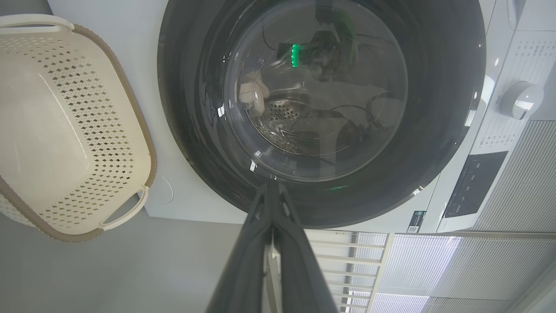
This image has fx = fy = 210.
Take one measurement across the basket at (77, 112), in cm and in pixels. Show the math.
Physical size ≈ 30.7 cm
Opposite edges: (77, 25), (77, 241)
Size in pixels = 241 − 25 = 216 px
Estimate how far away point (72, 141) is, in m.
0.401
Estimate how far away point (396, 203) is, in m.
0.365
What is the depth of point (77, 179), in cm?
40.6
